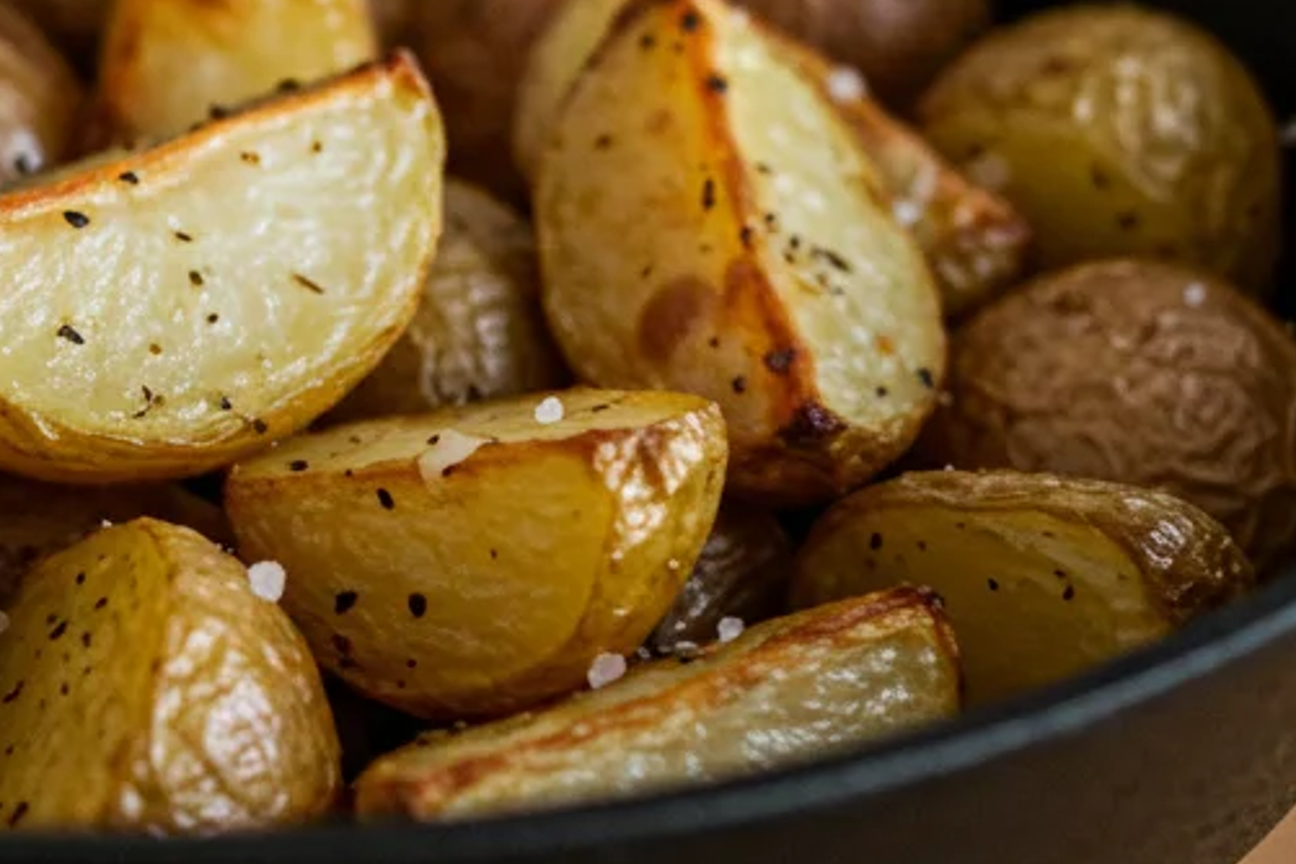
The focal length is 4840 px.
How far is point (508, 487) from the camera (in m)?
0.39
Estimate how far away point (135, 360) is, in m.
0.41
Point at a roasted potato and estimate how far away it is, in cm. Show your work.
Pixel: (691, 720)
Endpoints: (358, 808), (955, 655)
Size in pixels = sqrt((955 - 358)**2 + (808 - 655)**2) = 616 px
Actual size ~ 4.8 cm
Distance from the camera = focal length * actual size / size in pixels = 4840 * 4.8 / 616 = 37.7 cm
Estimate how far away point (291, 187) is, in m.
0.42
